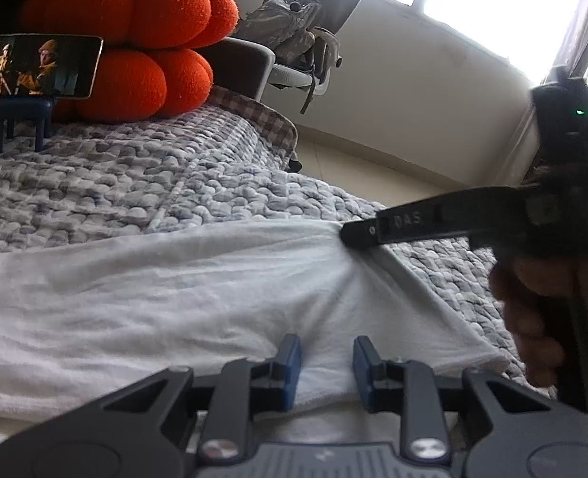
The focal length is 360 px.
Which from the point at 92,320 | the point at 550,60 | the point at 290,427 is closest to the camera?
the point at 290,427

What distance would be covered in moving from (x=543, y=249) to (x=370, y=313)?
3.94 inches

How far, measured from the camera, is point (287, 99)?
2105 millimetres

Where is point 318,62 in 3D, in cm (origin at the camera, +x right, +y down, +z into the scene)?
(9.4, -79.9, 146.9)

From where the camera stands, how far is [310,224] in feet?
0.81

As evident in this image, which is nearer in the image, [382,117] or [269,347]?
[269,347]

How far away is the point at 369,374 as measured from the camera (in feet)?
0.35

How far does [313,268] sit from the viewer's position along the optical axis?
8.30 inches

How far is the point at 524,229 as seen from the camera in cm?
13.5

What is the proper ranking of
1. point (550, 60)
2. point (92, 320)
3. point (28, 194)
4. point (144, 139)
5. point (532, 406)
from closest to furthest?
point (532, 406)
point (92, 320)
point (28, 194)
point (144, 139)
point (550, 60)

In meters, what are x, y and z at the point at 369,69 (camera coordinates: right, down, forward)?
(0.453, -1.068, 2.018)

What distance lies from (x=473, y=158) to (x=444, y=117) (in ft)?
1.25

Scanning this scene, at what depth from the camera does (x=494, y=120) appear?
2120 millimetres

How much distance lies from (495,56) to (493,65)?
67 millimetres

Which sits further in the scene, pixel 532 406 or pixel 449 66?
pixel 449 66

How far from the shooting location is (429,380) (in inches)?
3.34

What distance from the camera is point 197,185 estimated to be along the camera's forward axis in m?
0.29

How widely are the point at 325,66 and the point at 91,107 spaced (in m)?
1.33

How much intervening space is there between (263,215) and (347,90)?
2.06 metres

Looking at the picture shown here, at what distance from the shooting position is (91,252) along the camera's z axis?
0.17 meters

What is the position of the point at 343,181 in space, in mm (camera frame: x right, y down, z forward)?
(240, -285, 1734)

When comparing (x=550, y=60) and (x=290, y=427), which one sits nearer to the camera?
(x=290, y=427)

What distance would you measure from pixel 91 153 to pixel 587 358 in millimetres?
418
